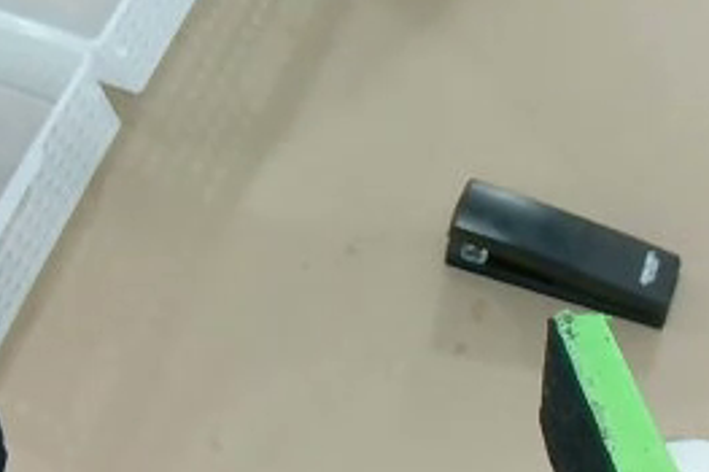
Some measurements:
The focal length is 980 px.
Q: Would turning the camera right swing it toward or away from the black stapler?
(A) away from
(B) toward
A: (B)
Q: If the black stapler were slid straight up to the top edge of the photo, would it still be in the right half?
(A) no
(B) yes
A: (B)
